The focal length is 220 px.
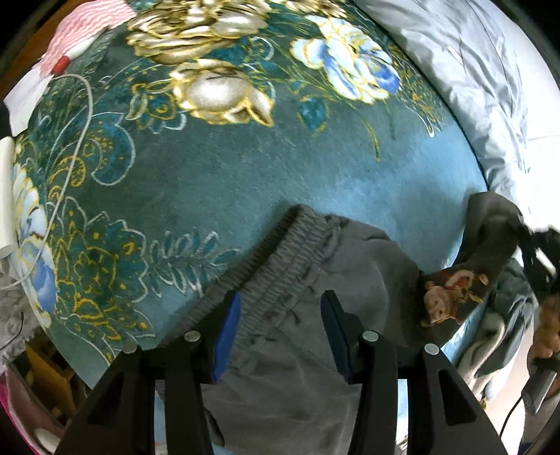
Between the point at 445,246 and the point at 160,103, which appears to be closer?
the point at 160,103

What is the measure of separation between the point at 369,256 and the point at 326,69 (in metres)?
0.256

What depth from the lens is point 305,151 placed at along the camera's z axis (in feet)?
0.705

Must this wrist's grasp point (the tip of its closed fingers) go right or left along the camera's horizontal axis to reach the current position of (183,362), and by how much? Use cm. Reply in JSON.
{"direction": "left", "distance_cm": 3.3}

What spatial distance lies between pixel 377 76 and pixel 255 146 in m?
0.243

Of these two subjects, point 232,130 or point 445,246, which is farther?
point 445,246

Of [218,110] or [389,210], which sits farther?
[389,210]

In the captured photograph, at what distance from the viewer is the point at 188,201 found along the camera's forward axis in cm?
18.8

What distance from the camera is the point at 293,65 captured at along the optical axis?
0.689ft

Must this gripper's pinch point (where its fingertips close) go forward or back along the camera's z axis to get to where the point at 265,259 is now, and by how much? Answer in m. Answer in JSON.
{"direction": "forward", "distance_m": 0.073}

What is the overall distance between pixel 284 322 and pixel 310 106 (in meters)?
0.243

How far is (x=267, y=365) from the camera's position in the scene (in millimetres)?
205

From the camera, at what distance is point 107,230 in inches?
6.50

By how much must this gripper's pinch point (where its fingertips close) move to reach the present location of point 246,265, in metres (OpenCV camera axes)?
(-0.030, -0.011, 0.070)

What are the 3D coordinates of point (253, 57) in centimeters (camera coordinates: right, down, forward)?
(-3.3, -23.0, 19.8)

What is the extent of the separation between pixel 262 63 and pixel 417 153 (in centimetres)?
25.0

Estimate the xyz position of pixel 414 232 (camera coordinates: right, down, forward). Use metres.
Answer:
(0.186, -0.010, 0.253)

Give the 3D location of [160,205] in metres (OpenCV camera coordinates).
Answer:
(-0.113, -0.033, 0.181)

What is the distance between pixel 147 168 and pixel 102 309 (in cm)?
15.6

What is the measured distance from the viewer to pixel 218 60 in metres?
0.186

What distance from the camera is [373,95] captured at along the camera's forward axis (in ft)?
0.776

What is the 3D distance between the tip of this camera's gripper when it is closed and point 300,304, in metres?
0.089

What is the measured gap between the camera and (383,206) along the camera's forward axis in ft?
0.784

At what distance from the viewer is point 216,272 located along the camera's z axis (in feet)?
0.639

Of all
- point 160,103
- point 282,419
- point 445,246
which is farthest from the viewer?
point 445,246

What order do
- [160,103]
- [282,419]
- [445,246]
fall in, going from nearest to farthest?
[160,103] → [282,419] → [445,246]

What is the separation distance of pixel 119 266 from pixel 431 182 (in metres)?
0.419
